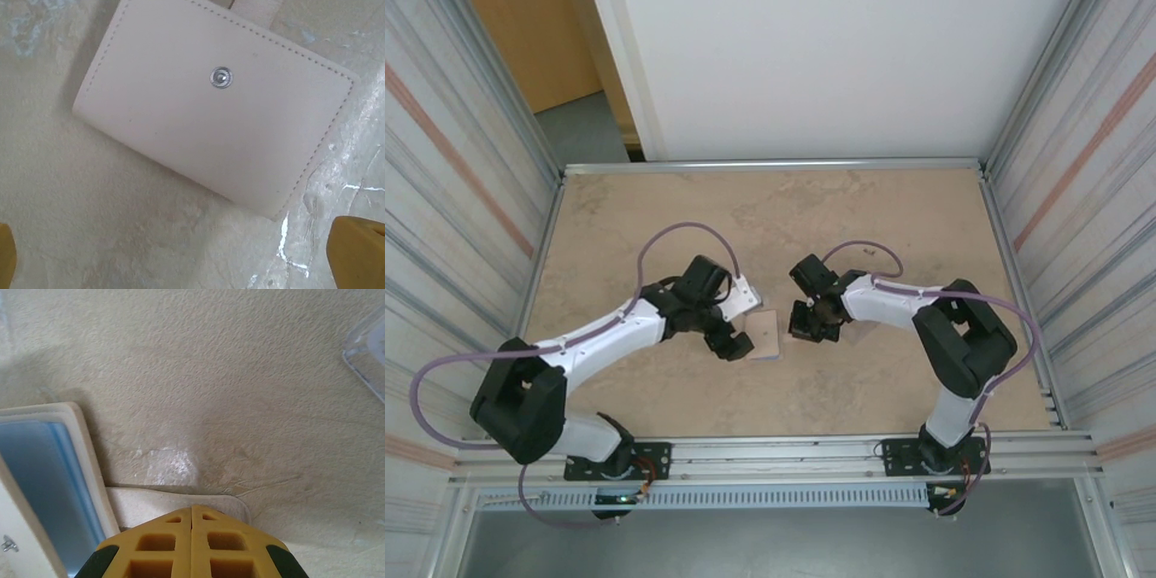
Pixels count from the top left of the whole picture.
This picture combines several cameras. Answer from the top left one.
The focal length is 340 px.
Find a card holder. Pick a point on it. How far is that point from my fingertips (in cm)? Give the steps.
Where the fingertips would meet: pixel (167, 233), depth ≈ 9.4 cm
Card holder: pixel (212, 112), depth ≈ 14.4 cm
Ahead = object depth − fingertip depth = 14.4 − 9.4 = 5.0 cm
Right of the fingertips ≈ 1.9 cm
Down from the fingertips ≈ -3.3 cm
Distance = √(ahead² + right² + down²) = √(5.0² + 1.9² + (-3.3)²) = 6.3 cm
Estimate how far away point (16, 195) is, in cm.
16.9
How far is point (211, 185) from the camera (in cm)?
15.1
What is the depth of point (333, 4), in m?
0.17
